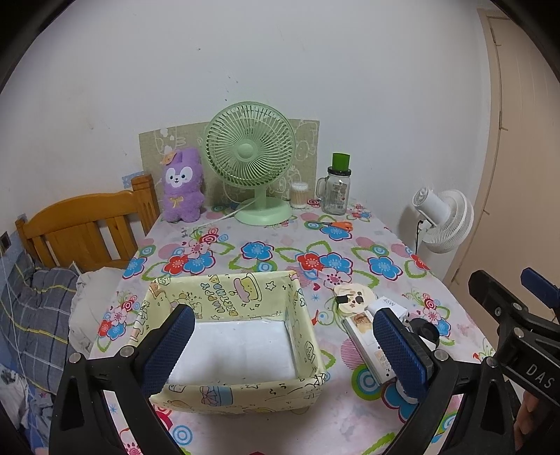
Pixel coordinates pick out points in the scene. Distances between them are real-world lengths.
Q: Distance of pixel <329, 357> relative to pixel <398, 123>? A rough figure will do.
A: 82cm
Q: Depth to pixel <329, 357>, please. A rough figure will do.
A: 27cm
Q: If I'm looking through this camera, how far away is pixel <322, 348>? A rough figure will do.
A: 28cm
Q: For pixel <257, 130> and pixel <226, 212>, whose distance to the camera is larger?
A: Pixel <226, 212>
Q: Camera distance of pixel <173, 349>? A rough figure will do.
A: 8cm
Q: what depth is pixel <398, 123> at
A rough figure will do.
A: 64cm
